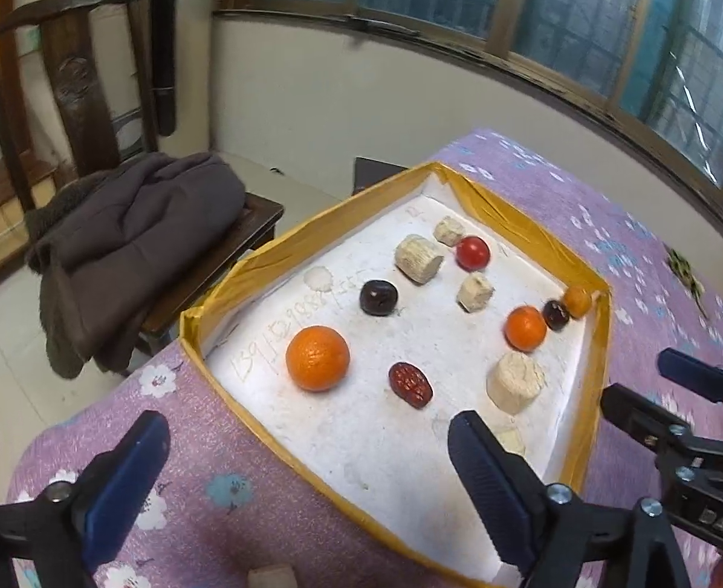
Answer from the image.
Weighing the red date located at [410, 383] against the point at [184, 251] for camera distance, the nearer is the red date located at [410, 383].
The range from the camera to the point at [445, 421] is 0.213 meters.
The distance separating the point at [445, 421] and the red date located at [410, 383] is roughly 0.035 meters.
The range from the camera to the point at [49, 57] is 0.397 meters.
The actual distance between the point at [184, 251] and the point at [49, 57] is close to 0.496 meters.
The image puts the point at [225, 130] at a depth of 1.828 meters.
Looking through the camera, the point at [425, 499] is about 0.175 meters away.
